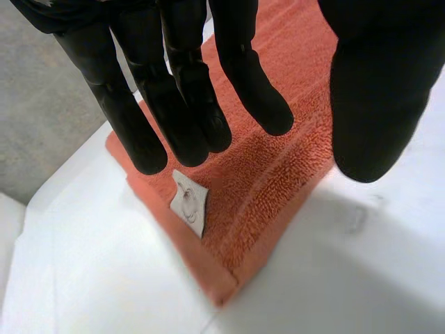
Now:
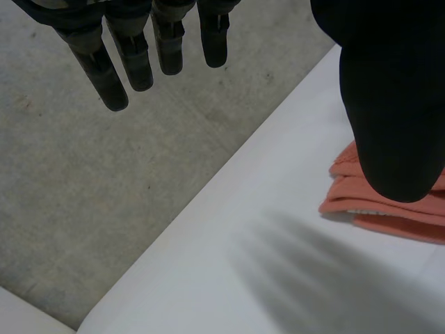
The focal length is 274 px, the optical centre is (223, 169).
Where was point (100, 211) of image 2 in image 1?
[48, 64]
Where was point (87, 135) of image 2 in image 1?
out of view
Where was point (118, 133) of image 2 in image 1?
out of view
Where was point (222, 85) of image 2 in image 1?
out of view
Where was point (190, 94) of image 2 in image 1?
out of view
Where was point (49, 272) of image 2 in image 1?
out of view
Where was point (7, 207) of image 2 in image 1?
out of view
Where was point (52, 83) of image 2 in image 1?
out of view
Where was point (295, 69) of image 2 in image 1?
out of view
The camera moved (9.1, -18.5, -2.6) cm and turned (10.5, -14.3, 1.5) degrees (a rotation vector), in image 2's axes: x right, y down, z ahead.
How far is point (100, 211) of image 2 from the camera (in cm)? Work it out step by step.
Match in image 1: (48, 64)
Lens distortion: small
With the camera's turn undone = (48, 64) rotated by (-10.5, 14.3, -1.5) degrees = (136, 130)
Parallax in y = 130 − 211 = -81 px
Pixels from centre = 130 − 169 = -39 px
Depth = (focal length × move down − pixels from centre × move ahead) ÷ parallax = (274 × (-18.5) − (-39) × (-2.6)) ÷ (-81) = (-5069 − 101.4) ÷ (-81) = -5170.4 ÷ (-81) = 63.8 cm
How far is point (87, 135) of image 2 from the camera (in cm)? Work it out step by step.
Match in image 1: out of view, so can't triangulate
Depth by eye ≈ 60.4 cm
